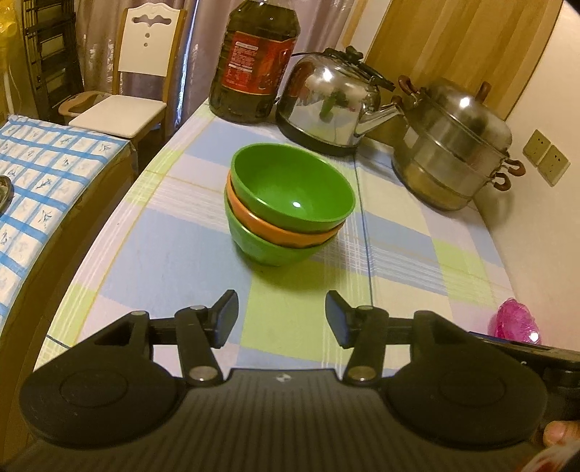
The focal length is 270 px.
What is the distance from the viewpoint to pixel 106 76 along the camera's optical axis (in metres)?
1.450

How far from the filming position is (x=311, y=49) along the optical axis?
1.302m

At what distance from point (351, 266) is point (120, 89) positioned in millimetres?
1878

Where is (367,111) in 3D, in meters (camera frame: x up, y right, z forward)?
(0.258, 0.185, 0.534)

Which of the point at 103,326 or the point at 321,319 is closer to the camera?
the point at 103,326

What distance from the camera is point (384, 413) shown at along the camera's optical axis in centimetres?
4.5

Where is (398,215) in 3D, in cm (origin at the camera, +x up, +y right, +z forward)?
(3.0, 24.7, 53.9)

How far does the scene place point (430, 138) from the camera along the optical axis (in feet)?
1.706

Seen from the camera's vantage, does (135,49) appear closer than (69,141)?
No

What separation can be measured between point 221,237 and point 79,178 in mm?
671

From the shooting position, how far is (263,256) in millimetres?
321

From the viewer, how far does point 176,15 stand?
93.7cm

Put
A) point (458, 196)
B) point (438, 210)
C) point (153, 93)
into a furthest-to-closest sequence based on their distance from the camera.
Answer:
point (153, 93), point (438, 210), point (458, 196)

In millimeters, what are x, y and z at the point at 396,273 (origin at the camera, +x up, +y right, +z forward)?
(-75, 193, 427)

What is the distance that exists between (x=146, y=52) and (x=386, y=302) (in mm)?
1521

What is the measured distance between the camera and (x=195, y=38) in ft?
4.139

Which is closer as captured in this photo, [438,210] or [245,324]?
[245,324]

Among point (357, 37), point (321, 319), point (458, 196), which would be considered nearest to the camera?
point (321, 319)

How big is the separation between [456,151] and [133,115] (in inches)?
51.43

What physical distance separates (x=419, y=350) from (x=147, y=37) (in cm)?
157.2

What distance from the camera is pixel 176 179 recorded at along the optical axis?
1.369 ft

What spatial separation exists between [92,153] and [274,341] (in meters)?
0.916

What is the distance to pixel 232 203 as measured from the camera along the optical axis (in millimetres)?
292
